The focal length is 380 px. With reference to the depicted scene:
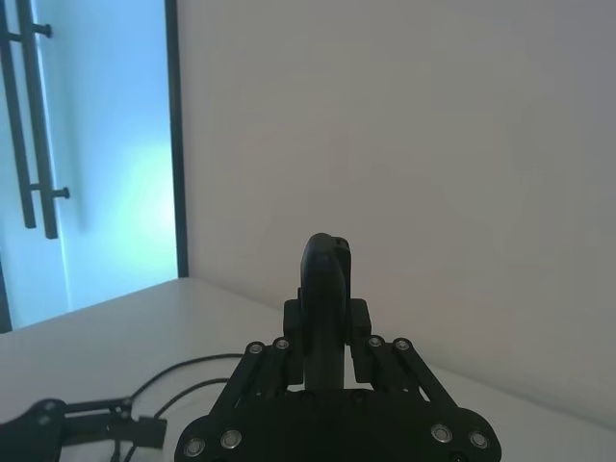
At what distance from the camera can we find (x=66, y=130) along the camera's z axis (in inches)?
52.90

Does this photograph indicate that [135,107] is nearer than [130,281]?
Yes

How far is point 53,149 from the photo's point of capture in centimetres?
144.9

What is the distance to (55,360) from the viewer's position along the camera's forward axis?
20.49 inches

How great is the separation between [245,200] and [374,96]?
0.323 meters

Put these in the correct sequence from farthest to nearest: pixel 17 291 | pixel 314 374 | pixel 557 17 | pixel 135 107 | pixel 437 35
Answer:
pixel 17 291 → pixel 135 107 → pixel 437 35 → pixel 557 17 → pixel 314 374

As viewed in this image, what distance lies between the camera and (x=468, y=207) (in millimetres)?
475

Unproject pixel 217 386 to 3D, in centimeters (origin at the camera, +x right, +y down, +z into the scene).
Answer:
(-10.6, 18.5, 45.0)

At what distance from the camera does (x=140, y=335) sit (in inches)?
22.52

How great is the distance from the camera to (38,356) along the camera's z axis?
53.1cm

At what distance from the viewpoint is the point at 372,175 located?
554 mm

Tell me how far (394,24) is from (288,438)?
1.745 ft

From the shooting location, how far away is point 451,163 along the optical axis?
48.0cm

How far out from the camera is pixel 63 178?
4.738 ft

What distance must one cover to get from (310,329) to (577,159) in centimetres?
39.1

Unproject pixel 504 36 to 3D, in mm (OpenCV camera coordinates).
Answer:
(223, -220, 423)

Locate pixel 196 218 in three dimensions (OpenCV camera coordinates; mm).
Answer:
(-246, -30, 852)

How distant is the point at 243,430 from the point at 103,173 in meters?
1.324

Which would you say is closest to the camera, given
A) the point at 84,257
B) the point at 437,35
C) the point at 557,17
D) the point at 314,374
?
the point at 314,374

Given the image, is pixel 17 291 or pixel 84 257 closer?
pixel 84 257

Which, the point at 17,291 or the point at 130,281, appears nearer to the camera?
the point at 130,281

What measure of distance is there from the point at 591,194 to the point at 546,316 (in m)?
0.146

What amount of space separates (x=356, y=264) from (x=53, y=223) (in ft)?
4.680
